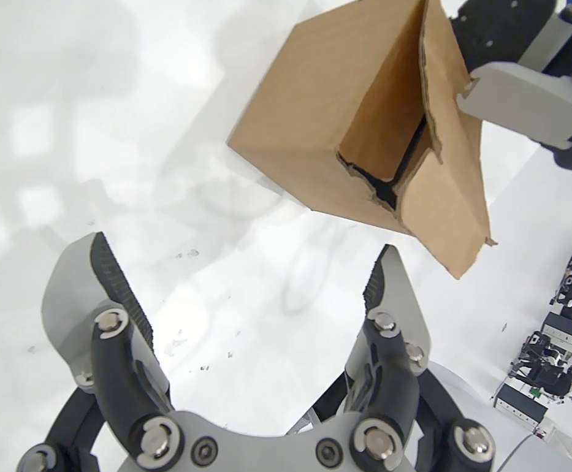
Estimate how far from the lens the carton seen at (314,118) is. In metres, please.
0.122 m
